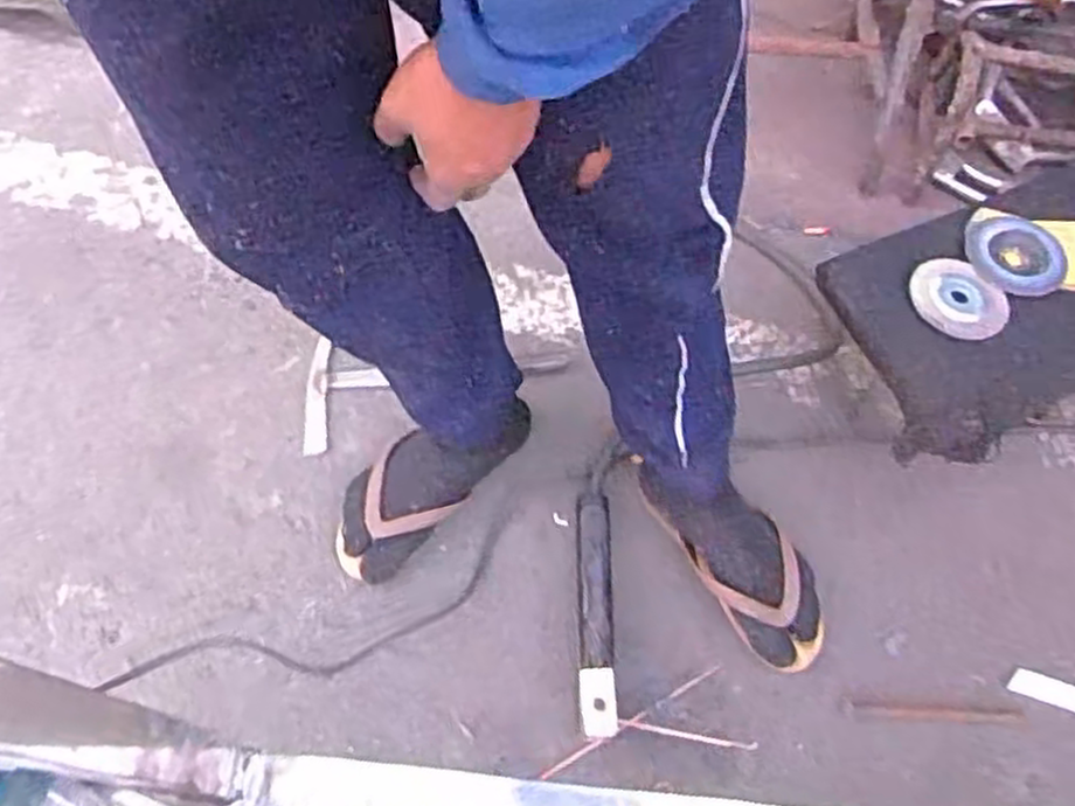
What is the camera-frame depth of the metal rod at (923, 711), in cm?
84.1
